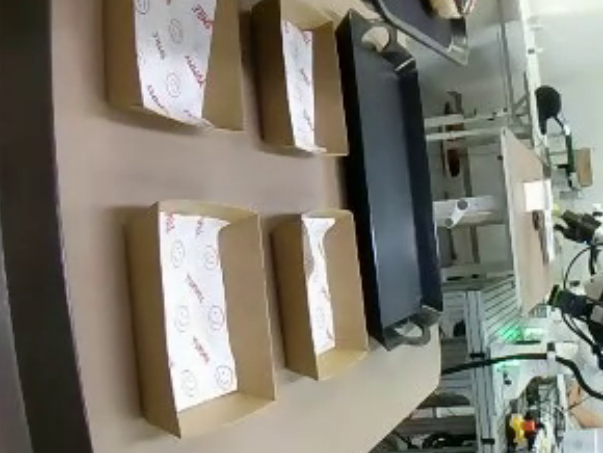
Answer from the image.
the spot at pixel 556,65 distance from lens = 176.3 inches
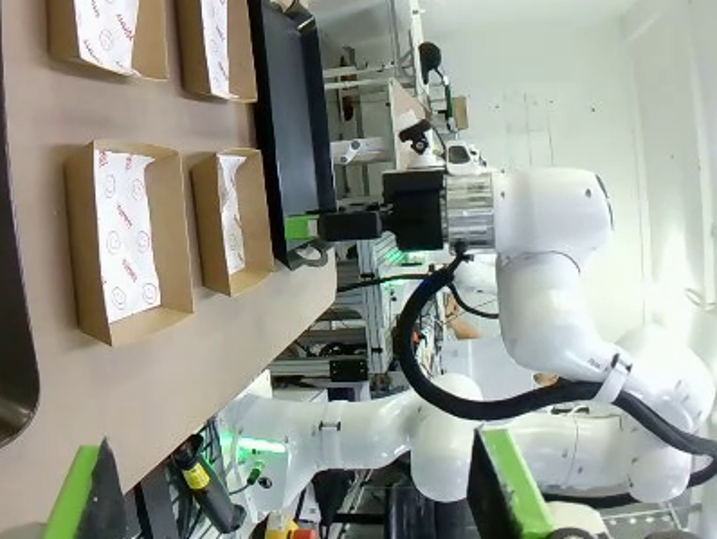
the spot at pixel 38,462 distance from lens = 14.6 inches
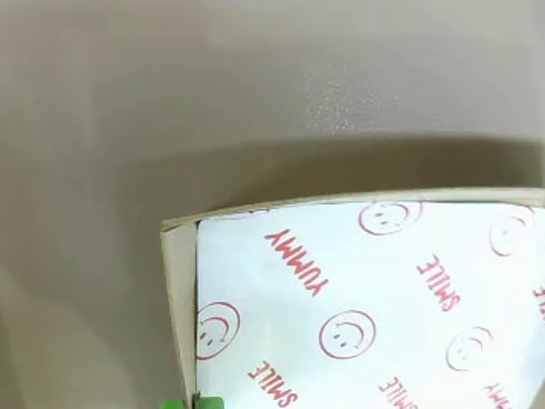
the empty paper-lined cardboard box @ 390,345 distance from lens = 6.6 inches
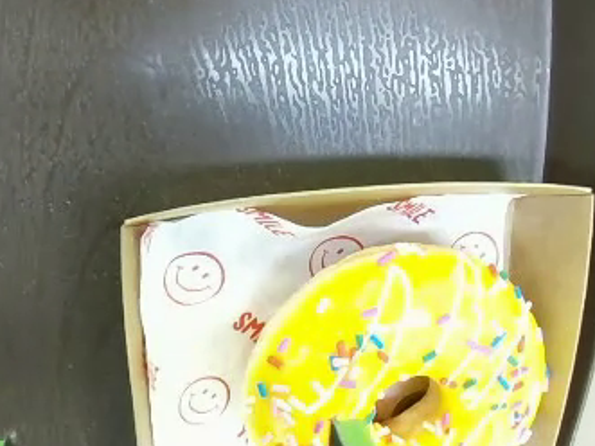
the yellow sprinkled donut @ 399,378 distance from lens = 7.0 inches
